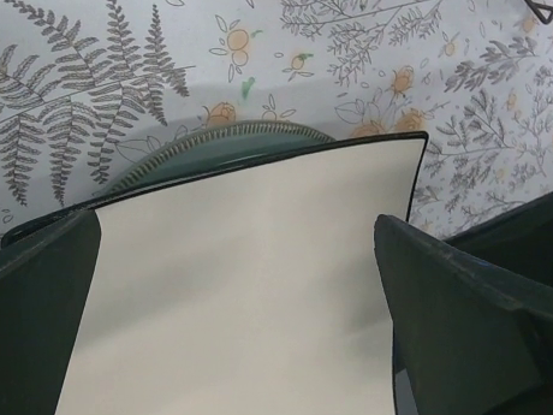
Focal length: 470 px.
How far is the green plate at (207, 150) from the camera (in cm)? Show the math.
True size ≈ 1.9 cm
Edge pixels: (211, 129), (220, 168)
Size in pixels = √((220 − 211)² + (168 − 129)²) = 40 px
Depth = focal length × true size / size in pixels = 470 × 1.9 / 40 = 22.3 cm
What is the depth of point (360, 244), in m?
0.27
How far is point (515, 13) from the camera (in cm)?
35.9
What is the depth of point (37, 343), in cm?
10.6
